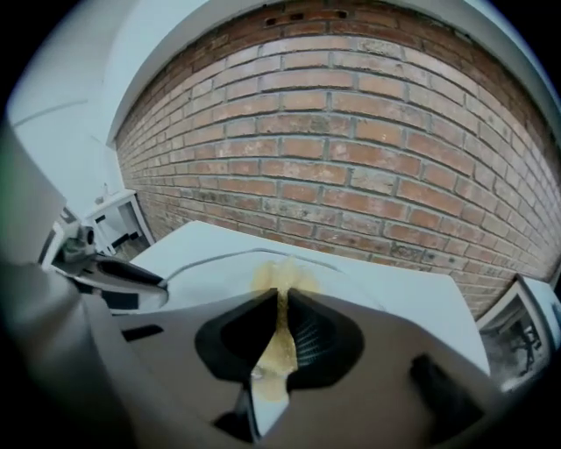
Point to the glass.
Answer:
(223, 270)

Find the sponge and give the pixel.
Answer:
(279, 275)

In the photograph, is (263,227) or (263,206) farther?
(263,227)

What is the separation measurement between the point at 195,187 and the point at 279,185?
39.8 centimetres

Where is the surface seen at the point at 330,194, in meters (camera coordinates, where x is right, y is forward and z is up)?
(0.126, 0.334, 0.077)

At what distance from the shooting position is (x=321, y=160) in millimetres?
304

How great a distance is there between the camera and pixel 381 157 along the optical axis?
0.247 metres

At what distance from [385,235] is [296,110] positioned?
40.8 cm

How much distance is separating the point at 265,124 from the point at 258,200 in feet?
0.739

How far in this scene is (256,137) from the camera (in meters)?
0.330

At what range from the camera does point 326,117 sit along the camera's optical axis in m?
0.252

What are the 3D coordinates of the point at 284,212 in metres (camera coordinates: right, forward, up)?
(0.006, 0.409, 0.033)

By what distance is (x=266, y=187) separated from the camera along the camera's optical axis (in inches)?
15.40

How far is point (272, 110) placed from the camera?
281 mm

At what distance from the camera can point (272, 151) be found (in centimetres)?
33.4

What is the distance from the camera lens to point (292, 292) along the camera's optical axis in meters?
0.101

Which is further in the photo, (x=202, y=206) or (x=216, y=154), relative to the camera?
(x=202, y=206)

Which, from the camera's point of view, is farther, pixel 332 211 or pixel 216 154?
pixel 216 154

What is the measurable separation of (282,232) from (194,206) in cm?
46.6
